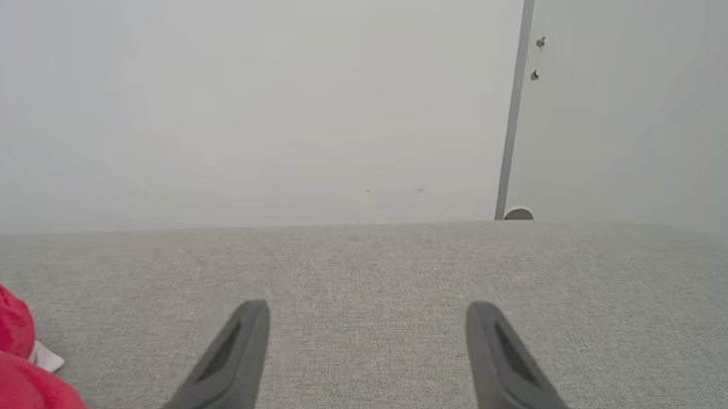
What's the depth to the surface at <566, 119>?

652 millimeters

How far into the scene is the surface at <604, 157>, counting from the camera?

676 millimeters

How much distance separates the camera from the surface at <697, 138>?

670 millimeters

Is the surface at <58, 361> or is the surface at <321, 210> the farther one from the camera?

the surface at <321, 210>

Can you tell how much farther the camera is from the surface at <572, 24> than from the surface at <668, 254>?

220 millimeters

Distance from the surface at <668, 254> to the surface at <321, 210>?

376 millimeters

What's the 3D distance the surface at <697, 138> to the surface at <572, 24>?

241 millimeters

